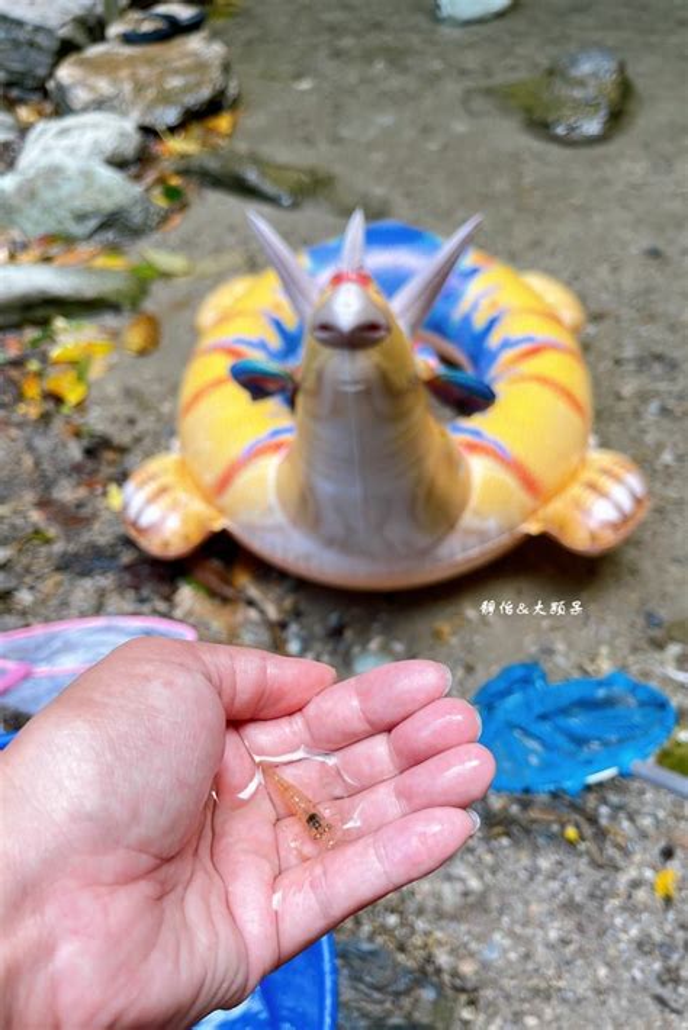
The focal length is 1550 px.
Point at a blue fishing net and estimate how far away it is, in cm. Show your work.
Position in the image: (568, 727)
Opposite edges: (482, 731), (675, 721)
Size in pixels = √((675 − 482)² + (731 − 721)²) = 193 px
Actual size ≈ 26.5 cm
Distance = focal length × actual size / size in pixels = 1550 × 26.5 / 193 = 212.8 cm
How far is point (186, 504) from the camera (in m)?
2.382
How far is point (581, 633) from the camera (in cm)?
231.6
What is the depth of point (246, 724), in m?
1.739
